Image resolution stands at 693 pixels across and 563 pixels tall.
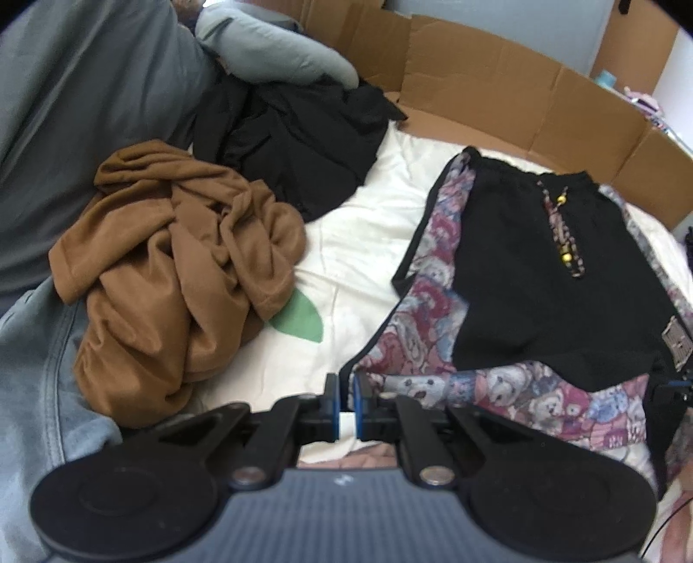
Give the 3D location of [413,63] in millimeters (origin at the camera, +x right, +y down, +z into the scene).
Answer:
(136, -472, 484)

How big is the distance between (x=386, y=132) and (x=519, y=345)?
12.81 inches

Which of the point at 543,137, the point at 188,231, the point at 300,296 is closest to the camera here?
the point at 188,231

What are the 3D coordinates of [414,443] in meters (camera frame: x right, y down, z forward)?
(0.017, 0.034, 0.071)

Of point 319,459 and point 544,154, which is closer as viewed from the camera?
point 319,459

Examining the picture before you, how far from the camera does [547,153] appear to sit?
49.8 centimetres

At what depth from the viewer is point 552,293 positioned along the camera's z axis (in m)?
0.333

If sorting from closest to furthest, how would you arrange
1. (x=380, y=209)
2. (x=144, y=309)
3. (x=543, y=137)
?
(x=144, y=309)
(x=380, y=209)
(x=543, y=137)

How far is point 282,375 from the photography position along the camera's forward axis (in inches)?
10.96

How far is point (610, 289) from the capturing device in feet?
1.112

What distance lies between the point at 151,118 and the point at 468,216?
41.5cm

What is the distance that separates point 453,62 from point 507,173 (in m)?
0.273

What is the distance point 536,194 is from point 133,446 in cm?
49.8

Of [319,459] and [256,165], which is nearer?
[319,459]

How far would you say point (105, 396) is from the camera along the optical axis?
0.168 metres

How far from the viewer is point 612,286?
0.339 meters

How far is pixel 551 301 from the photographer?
329 mm

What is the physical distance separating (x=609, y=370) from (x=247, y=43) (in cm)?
61.0

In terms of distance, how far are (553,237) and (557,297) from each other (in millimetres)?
90

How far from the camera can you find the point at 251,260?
27.4 cm

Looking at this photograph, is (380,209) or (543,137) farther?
(543,137)

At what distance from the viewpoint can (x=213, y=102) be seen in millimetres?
332

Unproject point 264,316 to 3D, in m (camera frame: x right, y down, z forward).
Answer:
(-0.069, 0.011, 0.272)
